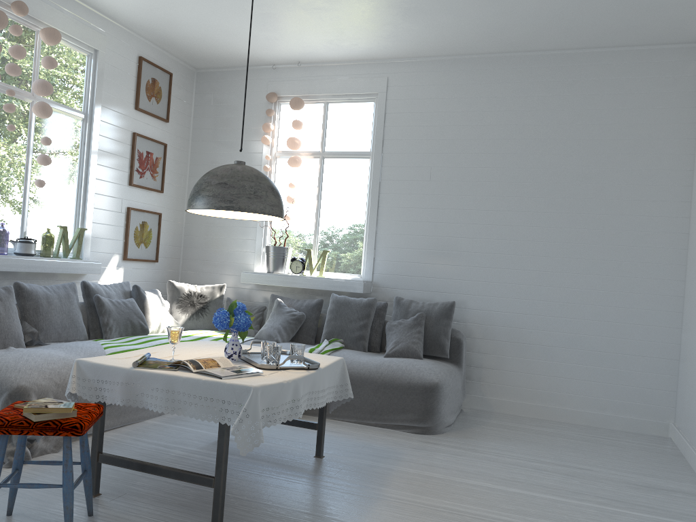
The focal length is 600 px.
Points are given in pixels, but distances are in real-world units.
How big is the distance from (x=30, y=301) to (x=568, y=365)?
491 centimetres

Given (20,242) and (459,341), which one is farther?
(459,341)

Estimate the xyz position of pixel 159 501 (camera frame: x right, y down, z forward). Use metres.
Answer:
(-1.01, 1.22, 3.22)

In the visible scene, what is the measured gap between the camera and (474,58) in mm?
6343

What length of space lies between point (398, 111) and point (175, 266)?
3.27 metres

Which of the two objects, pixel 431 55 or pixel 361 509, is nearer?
pixel 361 509

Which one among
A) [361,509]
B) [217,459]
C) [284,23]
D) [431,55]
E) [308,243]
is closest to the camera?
[217,459]

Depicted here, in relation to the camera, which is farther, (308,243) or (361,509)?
(308,243)

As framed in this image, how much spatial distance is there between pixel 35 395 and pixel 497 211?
4499 millimetres

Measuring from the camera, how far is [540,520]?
3347 mm

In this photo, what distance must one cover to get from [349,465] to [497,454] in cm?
125

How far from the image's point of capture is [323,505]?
333cm

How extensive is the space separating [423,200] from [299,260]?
1.51 meters

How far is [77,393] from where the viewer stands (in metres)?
3.12

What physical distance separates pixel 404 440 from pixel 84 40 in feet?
15.6

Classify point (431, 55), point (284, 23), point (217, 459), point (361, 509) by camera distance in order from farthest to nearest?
point (431, 55)
point (284, 23)
point (361, 509)
point (217, 459)

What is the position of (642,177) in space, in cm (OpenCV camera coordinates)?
(282, -90, 576)

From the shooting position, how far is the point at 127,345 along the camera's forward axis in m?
5.08

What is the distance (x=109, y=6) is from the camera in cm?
580

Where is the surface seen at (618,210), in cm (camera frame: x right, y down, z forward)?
(262, -60, 583)

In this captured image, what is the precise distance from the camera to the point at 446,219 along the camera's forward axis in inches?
252

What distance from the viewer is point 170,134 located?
716 cm

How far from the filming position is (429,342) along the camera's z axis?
5845mm
